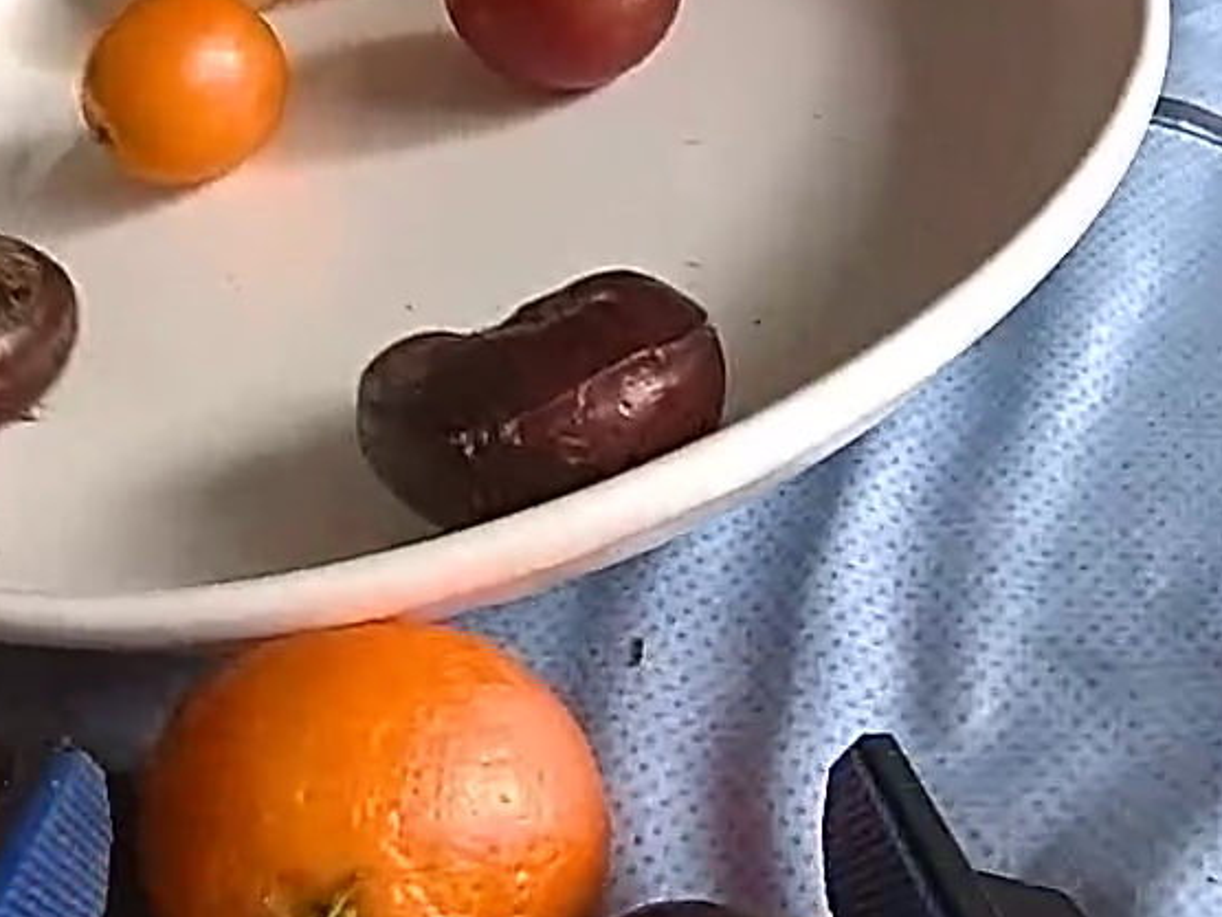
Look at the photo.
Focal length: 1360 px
I need the white oval plate near x=882, y=122 at the small orange near x=187, y=82. Do I move it left or right in the picture? Format: JSON
=> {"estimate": "left"}
Should the dark fruit near x=590, y=379 go down or up in the frame in order to reach the small orange near x=187, y=82? Format: JSON
=> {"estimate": "up"}
The dark fruit near x=590, y=379 is where the white oval plate near x=882, y=122 has to end up. Which way does it move, left or right? Format: JSON
=> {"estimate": "left"}
vertically in the picture, does the white oval plate near x=882, y=122 go down or up to reach the dark fruit near x=590, y=379? Format: JSON
=> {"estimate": "down"}
Is the small orange near x=187, y=82 less than 50 millimeters wide from edge to edge? Format: JSON
=> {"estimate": true}
Imagine the robot picked up the dark fruit near x=590, y=379 and placed it at the small orange near x=187, y=82. Would it have moved the object closer to the camera or farther from the camera? Format: JSON
=> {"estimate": "farther"}
